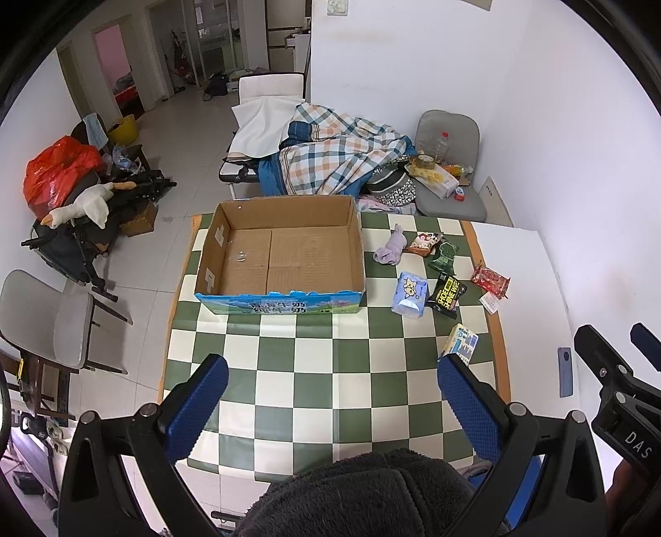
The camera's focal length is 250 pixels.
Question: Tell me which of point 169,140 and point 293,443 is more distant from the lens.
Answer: Point 169,140.

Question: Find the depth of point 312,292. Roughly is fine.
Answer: 45 cm.

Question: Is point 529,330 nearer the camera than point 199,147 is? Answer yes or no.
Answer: Yes.

